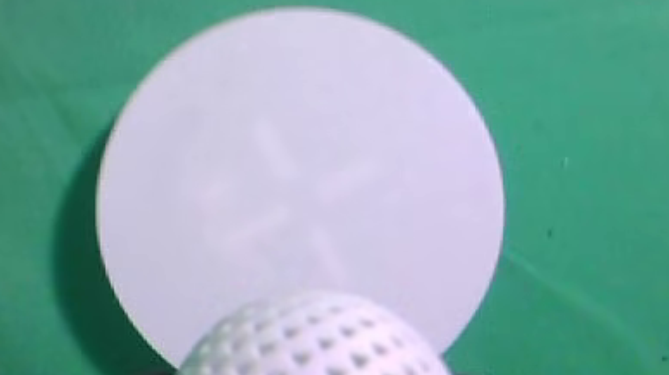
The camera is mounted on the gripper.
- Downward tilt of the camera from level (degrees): 78°
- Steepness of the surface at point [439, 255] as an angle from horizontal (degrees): 4°
